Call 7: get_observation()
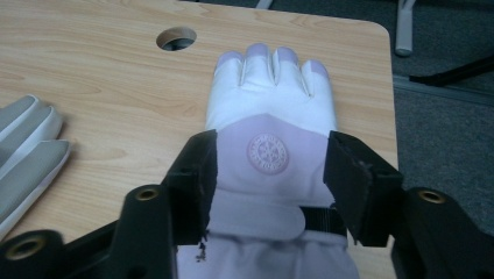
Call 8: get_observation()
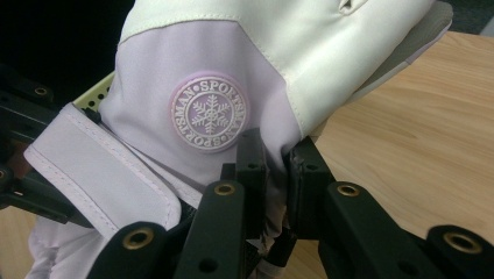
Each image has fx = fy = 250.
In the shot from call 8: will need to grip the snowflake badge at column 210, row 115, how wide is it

2.7 centimetres

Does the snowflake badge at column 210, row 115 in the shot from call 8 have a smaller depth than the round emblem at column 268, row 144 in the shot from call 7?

Yes

